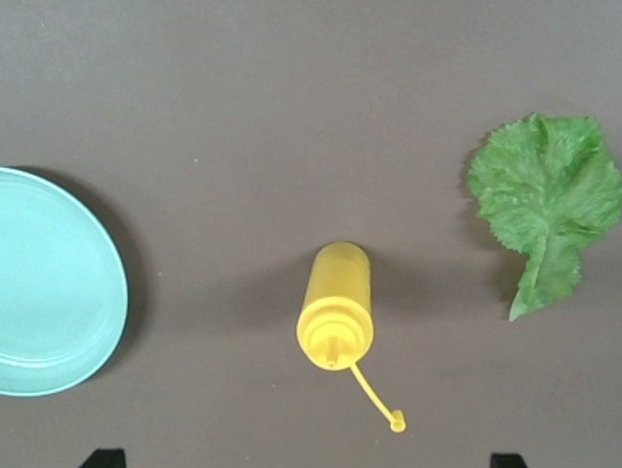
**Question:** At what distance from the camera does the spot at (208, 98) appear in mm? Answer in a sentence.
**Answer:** Along the camera's viewing axis, the spot at (208, 98) is 486 millimetres out.

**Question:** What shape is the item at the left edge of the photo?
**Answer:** It looks round, though part of it is cut off.

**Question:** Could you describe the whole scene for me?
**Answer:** A yellow squeeze bottle stands near the middle of a plain grayish-brown surface, with a thin strap and cap hanging from it. A turquoise dish is partly in view on the left, and a leafy green piece of lettuce lies on the right. Two dark tips, probably the gripper's, poke in at the bottom edge.

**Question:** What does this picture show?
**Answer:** It shows a turquoise dish, a yellow squeeze bottle and a green lettuce leaf spread out on a grayish-brown surface.

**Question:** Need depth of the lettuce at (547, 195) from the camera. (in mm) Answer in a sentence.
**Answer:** The distance from the camera to the lettuce at (547, 195) is 471 millimetres.

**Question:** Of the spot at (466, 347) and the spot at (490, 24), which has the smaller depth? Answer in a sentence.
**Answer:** Between the spot at (490, 24) and the spot at (466, 347), the nearer to the camera turns out to be the spot at (490, 24).

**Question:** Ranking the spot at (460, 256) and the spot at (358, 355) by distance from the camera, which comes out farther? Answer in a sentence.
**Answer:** Out of the spot at (460, 256) and the spot at (358, 355), the one further from the camera is the spot at (460, 256).

